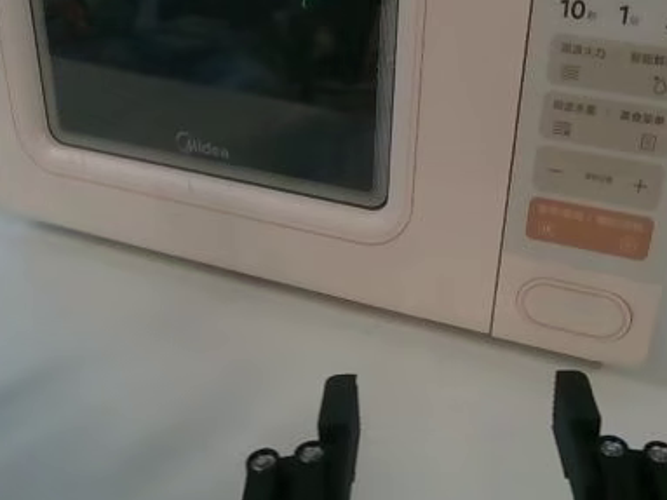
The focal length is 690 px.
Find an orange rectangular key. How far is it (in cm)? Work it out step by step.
Location: (589, 227)
Edges: (527, 215), (650, 240)
Span in pixels = sqrt((650 - 527)^2 + (240 - 215)^2) = 126 px
Real span ≈ 5.9 cm
Depth = focal length * real span / span in pixels = 690 * 5.9 / 126 = 32.3 cm
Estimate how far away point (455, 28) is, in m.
0.32
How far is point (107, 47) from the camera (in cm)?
38.9
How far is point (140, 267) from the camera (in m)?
0.43
